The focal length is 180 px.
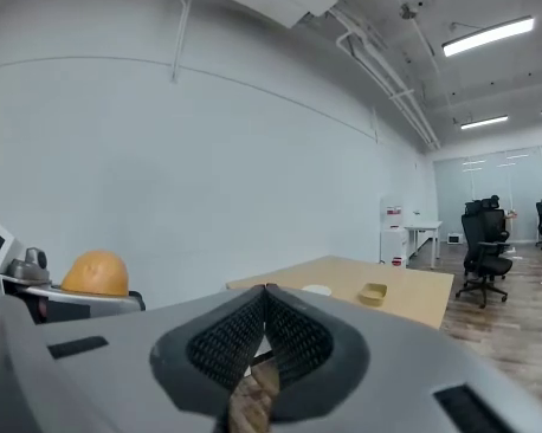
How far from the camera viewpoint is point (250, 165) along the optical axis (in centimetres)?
107.4

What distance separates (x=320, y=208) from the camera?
1.44 metres

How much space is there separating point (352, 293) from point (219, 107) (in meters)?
1.27

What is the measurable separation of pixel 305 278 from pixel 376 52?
209.3 centimetres

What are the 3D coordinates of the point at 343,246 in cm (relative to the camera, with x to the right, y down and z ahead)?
(69.3, 29.7, 164.9)

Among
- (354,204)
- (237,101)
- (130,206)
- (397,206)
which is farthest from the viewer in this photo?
(397,206)

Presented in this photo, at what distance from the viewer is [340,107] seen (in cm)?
163.9

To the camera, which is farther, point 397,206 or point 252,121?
point 397,206

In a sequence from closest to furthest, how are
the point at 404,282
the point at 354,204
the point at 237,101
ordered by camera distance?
1. the point at 404,282
2. the point at 237,101
3. the point at 354,204

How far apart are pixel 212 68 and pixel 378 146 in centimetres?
226.5

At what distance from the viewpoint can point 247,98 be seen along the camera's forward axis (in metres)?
1.04

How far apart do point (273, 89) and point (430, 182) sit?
195.56 inches

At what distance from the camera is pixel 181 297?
87.3 cm

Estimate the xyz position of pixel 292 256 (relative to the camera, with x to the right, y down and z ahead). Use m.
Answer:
(0.158, 0.289, 1.291)

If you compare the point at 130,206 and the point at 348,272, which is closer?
the point at 130,206

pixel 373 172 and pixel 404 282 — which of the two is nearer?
pixel 404 282

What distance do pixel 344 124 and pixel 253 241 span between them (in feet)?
5.09

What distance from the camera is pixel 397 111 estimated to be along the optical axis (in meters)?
2.84

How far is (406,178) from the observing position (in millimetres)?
2872

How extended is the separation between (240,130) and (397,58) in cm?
313.3

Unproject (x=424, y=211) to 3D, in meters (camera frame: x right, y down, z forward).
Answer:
(3.900, -0.039, 3.764)

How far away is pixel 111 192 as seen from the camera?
26.00 inches

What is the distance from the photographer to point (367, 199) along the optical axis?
75.31 inches
